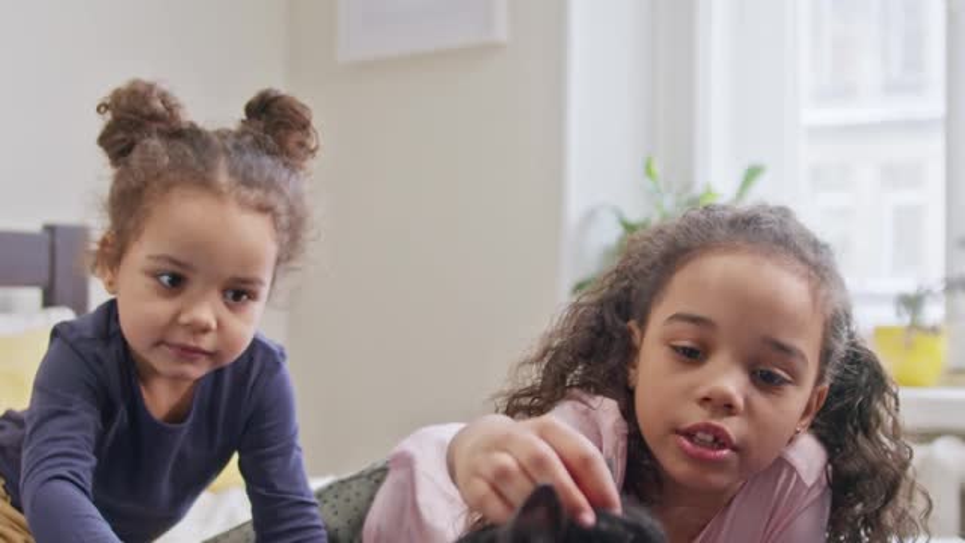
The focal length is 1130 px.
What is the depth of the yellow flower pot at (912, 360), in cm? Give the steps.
Edge pixels: (874, 348), (945, 348)
Actual size ≈ 14.0 cm
Size in pixels = 945 − 874 = 71 px
Distance = focal length × actual size ÷ size in pixels = 1130 × 14.0 ÷ 71 = 222.8 cm
